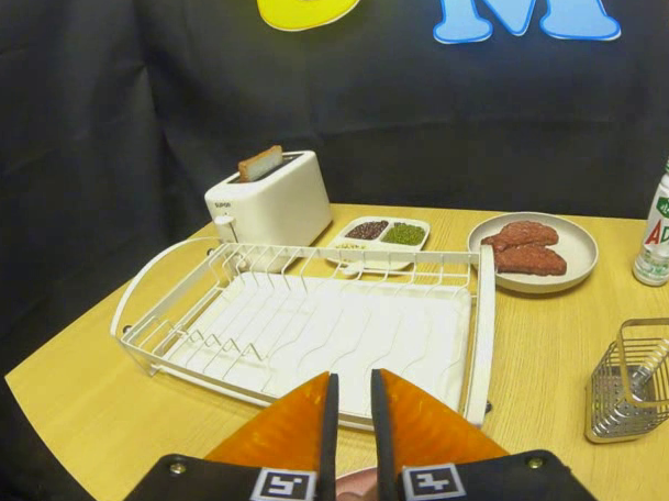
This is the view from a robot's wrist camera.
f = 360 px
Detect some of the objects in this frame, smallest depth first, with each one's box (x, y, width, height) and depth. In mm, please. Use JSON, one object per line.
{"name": "white dish rack", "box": [111, 243, 384, 187], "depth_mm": 457}
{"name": "brown meat piece", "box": [494, 245, 73, 31], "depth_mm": 461}
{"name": "white divided plate", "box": [468, 212, 131, 81], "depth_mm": 490}
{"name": "brown meat piece", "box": [481, 220, 77, 33], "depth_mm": 524}
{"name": "white toaster", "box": [204, 151, 128, 95], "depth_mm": 585}
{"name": "bread slice", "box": [238, 145, 45, 37], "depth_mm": 590}

